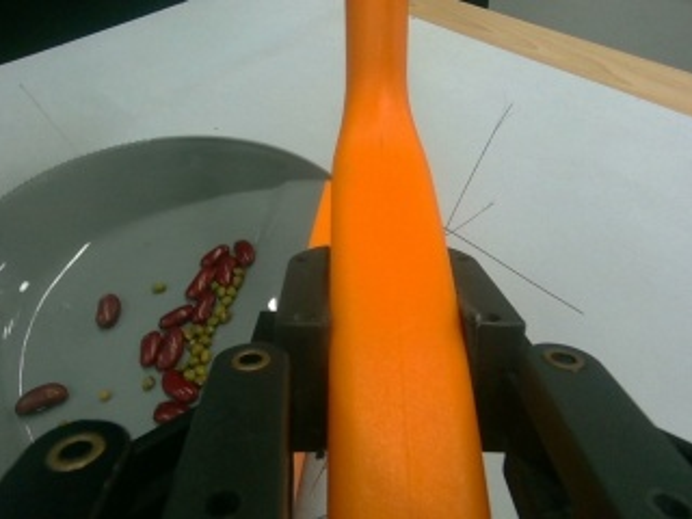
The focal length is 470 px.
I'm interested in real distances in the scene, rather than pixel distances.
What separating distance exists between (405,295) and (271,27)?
397mm

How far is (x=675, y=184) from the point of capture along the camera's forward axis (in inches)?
10.12

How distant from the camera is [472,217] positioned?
248 mm

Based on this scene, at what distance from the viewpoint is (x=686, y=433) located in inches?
6.68

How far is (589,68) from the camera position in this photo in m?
0.372

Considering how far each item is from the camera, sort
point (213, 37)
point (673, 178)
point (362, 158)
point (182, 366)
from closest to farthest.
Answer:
point (362, 158) < point (182, 366) < point (673, 178) < point (213, 37)

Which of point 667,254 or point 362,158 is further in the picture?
point 667,254

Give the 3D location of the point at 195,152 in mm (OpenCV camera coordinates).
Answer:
(-76, -54, 236)

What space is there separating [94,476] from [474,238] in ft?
0.690

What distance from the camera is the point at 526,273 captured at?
0.222m

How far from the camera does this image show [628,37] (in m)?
1.606

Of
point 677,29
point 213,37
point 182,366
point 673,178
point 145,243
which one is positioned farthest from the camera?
point 677,29

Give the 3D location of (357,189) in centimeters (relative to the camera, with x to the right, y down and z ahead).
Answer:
(0.2, -1.5, 9.9)

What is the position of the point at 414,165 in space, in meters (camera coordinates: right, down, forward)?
(0.015, -0.021, 0.105)

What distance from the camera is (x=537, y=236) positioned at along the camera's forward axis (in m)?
0.237

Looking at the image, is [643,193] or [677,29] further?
[677,29]

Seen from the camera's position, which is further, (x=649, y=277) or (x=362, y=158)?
(x=649, y=277)

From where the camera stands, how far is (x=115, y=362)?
0.198m

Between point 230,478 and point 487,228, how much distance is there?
214 mm

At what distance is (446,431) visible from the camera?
70 mm

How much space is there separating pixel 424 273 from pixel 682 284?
187mm

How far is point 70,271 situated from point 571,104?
12.47 inches

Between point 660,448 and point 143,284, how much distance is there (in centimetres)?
21.7
